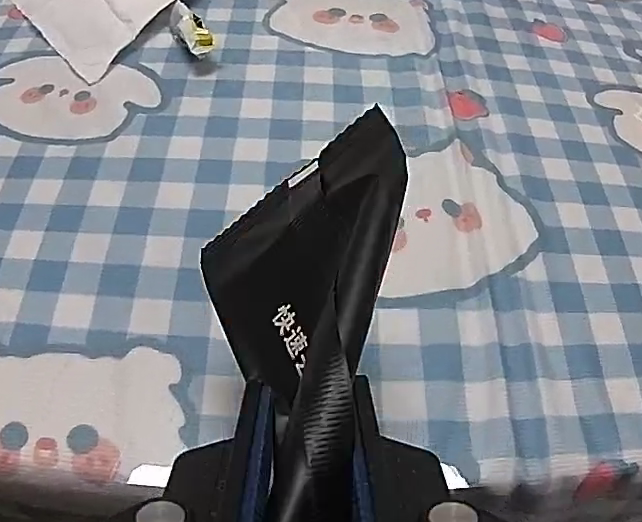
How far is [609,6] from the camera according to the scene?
0.394 meters

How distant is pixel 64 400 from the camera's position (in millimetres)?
192

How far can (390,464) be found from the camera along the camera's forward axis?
0.303 ft

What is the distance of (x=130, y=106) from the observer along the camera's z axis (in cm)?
28.4

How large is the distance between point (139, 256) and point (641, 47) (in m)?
0.347

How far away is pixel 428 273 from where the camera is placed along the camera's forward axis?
23.4cm

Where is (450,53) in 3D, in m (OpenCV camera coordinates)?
(0.073, -0.116, 0.328)

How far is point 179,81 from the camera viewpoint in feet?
0.976

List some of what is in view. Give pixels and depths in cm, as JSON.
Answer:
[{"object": "black foil packet", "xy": [317, 279], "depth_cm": 13.3}, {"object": "blue checked tablecloth", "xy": [547, 219], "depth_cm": 25.7}, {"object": "small wrapper", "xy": [194, 31], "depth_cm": 29.8}]

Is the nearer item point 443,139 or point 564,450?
point 564,450

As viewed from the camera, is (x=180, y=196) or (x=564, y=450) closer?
(x=564, y=450)

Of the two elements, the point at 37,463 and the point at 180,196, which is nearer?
the point at 37,463

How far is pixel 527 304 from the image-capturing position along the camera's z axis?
228mm

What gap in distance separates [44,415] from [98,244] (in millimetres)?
74

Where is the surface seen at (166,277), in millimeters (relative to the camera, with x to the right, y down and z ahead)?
(-58, 6, 226)

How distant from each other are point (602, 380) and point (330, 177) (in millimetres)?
141

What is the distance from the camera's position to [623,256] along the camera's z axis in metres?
0.247

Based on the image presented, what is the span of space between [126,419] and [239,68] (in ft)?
0.631
